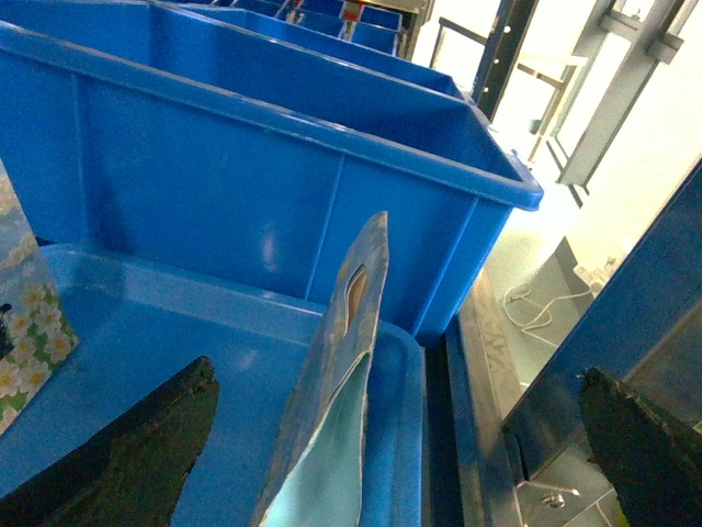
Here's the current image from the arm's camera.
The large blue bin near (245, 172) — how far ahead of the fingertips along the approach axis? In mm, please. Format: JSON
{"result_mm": 234}
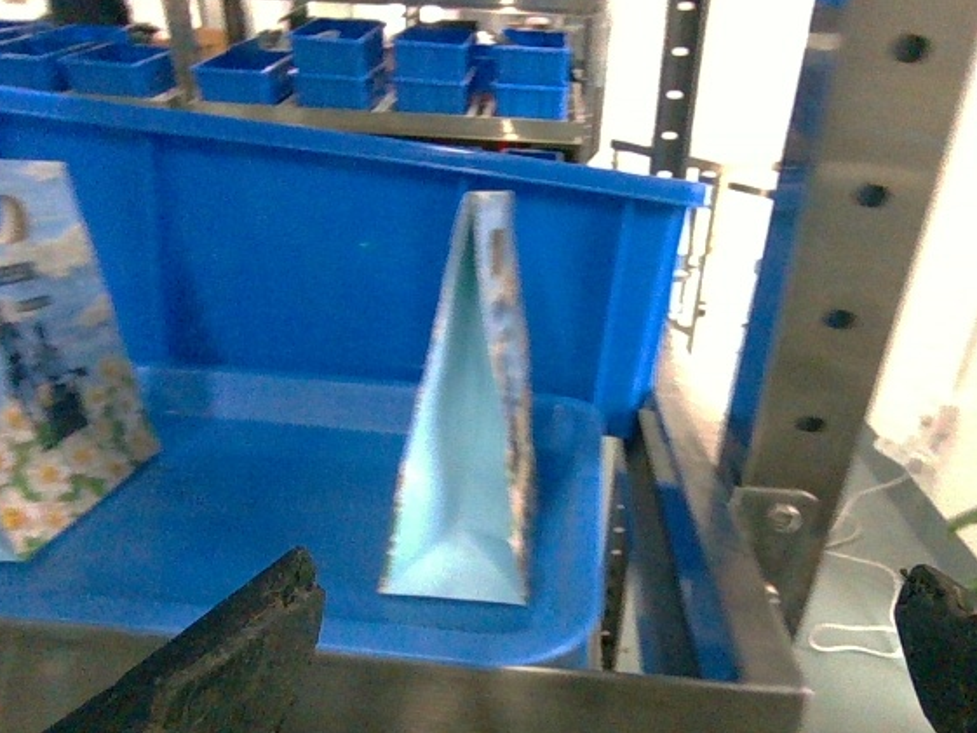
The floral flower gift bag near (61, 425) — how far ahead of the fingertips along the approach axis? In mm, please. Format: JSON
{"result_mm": 193}
